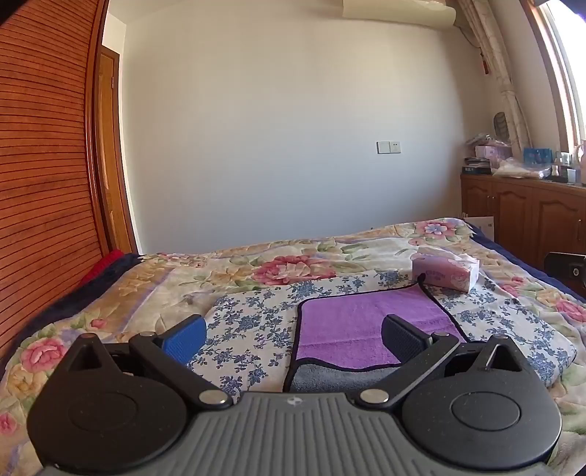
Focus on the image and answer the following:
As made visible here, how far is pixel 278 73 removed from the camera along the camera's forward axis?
61.47 inches

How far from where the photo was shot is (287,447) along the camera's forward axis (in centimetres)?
4.6

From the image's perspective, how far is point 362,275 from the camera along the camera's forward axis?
2.268 ft

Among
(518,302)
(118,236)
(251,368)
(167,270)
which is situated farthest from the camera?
(118,236)

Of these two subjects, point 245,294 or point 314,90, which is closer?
point 245,294

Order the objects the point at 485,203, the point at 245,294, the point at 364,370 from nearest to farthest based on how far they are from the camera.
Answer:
the point at 364,370 < the point at 245,294 < the point at 485,203

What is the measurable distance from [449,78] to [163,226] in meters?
2.472

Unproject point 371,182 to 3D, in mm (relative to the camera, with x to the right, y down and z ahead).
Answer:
(515, -485, 1779)

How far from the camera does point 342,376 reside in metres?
0.327

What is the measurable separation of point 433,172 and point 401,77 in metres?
0.739

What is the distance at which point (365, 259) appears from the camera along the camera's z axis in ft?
2.905

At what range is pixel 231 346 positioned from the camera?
1.510 ft

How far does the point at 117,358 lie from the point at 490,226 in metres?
1.906

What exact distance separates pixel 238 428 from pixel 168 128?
6.761 ft

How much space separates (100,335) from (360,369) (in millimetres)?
569

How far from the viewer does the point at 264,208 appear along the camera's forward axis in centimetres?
183.7

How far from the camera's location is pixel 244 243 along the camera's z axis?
190.1cm

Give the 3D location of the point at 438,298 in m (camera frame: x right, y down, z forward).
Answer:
(0.308, 0.097, 0.525)

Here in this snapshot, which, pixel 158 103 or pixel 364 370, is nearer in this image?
pixel 364 370

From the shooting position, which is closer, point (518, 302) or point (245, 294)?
point (518, 302)

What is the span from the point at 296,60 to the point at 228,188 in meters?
1.030

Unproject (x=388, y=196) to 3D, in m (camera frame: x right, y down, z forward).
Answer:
(0.647, -0.402, 1.802)

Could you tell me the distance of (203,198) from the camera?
1.810m
